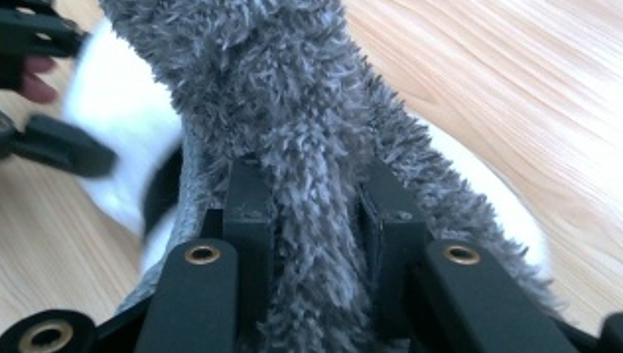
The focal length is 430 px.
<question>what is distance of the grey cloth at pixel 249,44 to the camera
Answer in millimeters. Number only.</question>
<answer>91</answer>
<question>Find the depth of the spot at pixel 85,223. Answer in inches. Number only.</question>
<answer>9.9</answer>
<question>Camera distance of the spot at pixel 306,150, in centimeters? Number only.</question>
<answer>8.6</answer>
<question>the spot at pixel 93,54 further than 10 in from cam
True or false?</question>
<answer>false</answer>
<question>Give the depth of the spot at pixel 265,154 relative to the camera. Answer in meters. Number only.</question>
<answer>0.090</answer>
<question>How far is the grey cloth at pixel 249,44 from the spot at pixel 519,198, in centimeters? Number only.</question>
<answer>21.6</answer>
